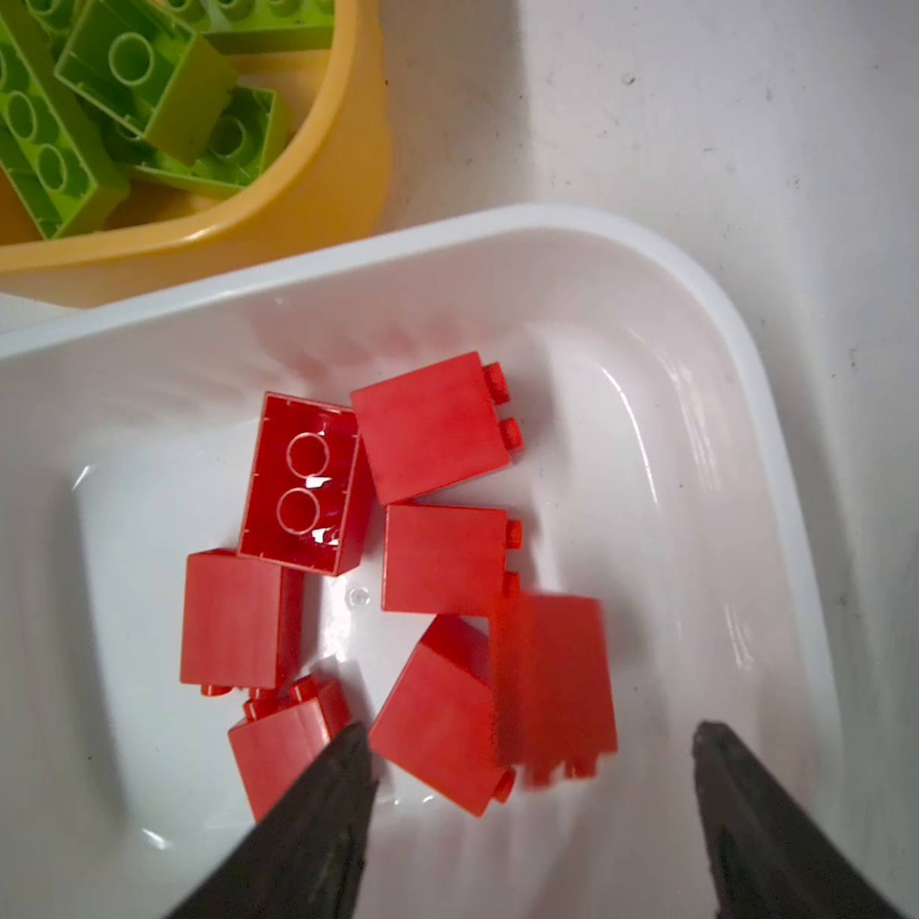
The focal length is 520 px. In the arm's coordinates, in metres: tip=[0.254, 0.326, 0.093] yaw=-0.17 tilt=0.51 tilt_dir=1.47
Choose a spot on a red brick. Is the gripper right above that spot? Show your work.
Red brick: at (551, 684)
Spot straight below the gripper: (527, 656)
Offset right in the image ~ 0.007 m
Offset up in the image ~ -0.007 m
Image right, in the arm's axes = (cos(yaw), sin(yaw)) = (cos(-0.17), sin(-0.17)) = (0.986, -0.169)
Image up, in the arm's axes = (-sin(yaw), cos(yaw)) = (0.169, 0.986)
Move = offset right * image right + offset up * image up = 0.007 * (0.986, -0.169) + (-0.007) * (0.169, 0.986) = (0.006, -0.008) m
Target = tip + move = (0.254, 0.326) + (0.006, -0.008) = (0.260, 0.318) m
Distance to move = sqrt(0.006**2 + (-0.008)**2) = 0.010 m
Lined up (within 0.02 m)? 0.010 < 0.02, so yes
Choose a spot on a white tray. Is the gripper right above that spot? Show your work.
White tray: at (341, 270)
Spot straight below the gripper: (527, 656)
Offset right in the image ~ -0.044 m
Offset up in the image ~ 0.094 m
Image right, in the arm's axes = (cos(yaw), sin(yaw)) = (cos(-0.17), sin(-0.17)) = (0.986, -0.169)
Image up, in the arm's axes = (-sin(yaw), cos(yaw)) = (0.169, 0.986)
Move = offset right * image right + offset up * image up = -0.044 * (0.986, -0.169) + 0.094 * (0.169, 0.986) = (-0.027, 0.100) m
Target = tip + move = (0.254, 0.326) + (-0.027, 0.100) = (0.227, 0.426) m
Distance to move = sqrt((-0.027)**2 + 0.100**2) = 0.104 m
Lined up (within 0.02 m)? 0.104 >= 0.02, so no
